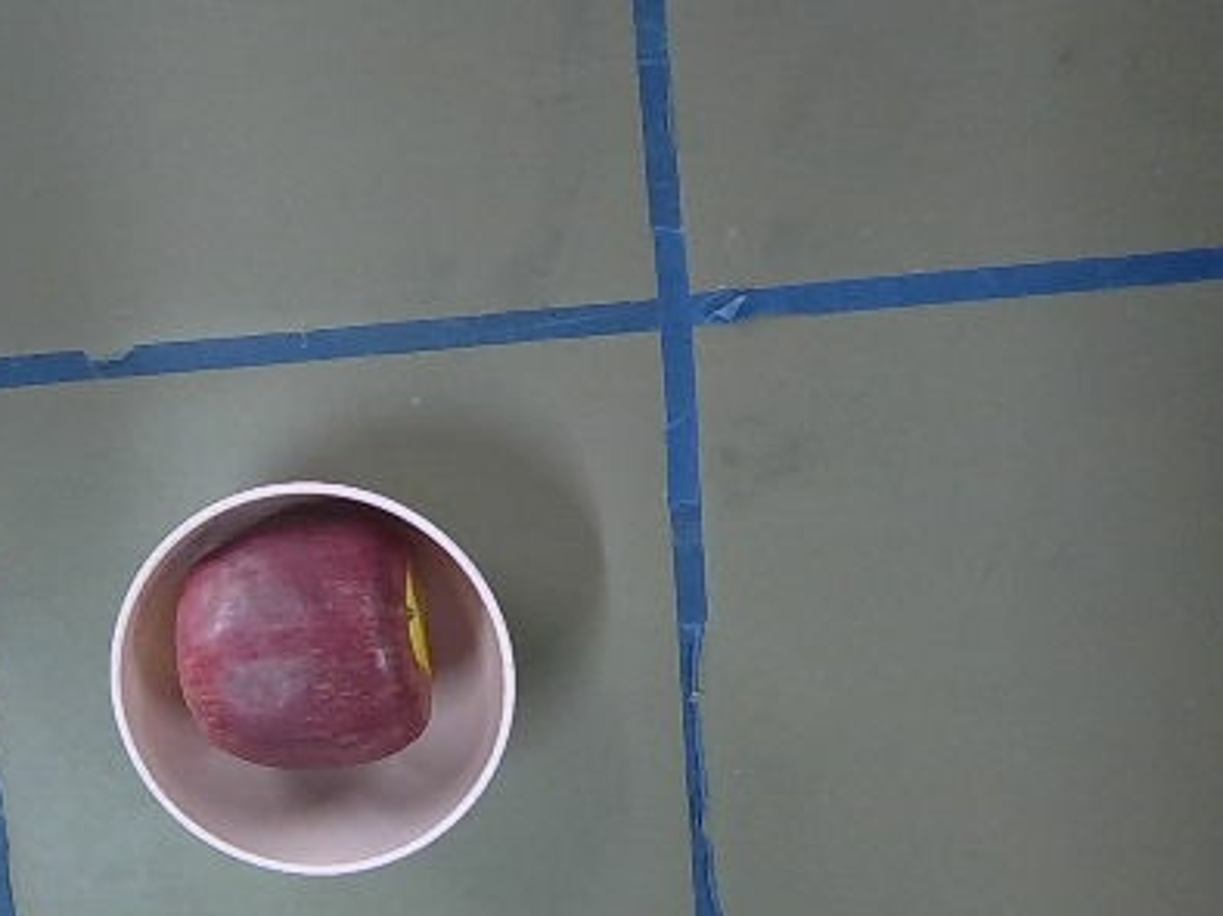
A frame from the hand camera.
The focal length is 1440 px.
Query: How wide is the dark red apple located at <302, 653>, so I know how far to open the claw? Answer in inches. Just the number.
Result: 2.7
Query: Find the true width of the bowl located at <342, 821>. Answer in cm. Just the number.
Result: 11.9
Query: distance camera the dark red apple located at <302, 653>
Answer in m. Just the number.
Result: 0.401
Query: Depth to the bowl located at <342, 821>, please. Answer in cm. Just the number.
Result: 45.2
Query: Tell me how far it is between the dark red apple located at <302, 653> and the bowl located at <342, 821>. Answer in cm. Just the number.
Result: 7.7
